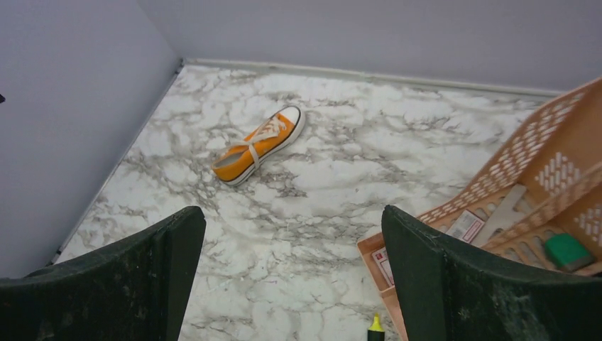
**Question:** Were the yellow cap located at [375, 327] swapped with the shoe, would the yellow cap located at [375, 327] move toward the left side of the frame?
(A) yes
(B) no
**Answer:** (A) yes

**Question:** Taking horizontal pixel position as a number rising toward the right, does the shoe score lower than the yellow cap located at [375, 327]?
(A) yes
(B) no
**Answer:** (A) yes

